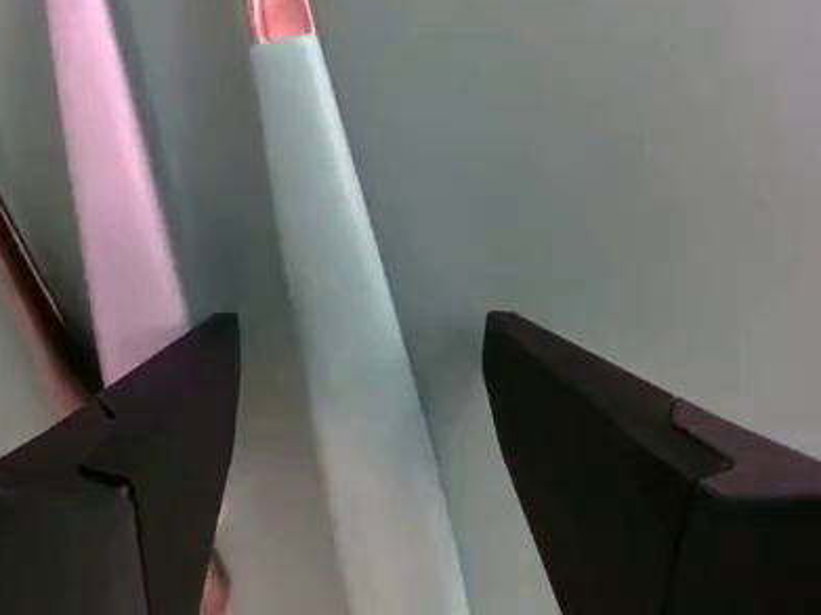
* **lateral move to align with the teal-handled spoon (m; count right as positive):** -0.008
